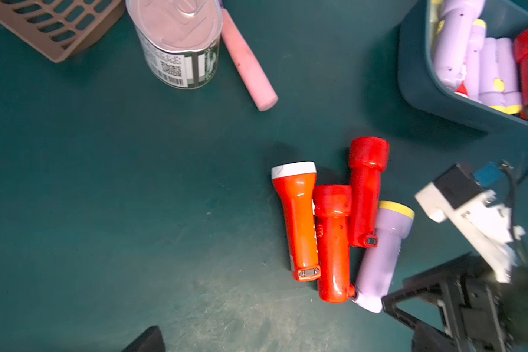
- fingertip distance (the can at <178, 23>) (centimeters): 24
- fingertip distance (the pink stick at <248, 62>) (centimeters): 25
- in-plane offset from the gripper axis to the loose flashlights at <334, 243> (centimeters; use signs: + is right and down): 5, 9
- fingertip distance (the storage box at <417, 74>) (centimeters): 33
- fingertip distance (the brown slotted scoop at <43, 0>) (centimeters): 34
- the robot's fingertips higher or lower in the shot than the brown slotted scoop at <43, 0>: lower
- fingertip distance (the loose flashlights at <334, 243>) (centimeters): 18
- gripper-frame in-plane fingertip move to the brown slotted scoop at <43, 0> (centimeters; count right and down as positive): -23, -13
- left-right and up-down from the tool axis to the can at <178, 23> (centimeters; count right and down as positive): -9, -11
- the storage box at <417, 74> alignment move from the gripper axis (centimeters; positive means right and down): 17, -6
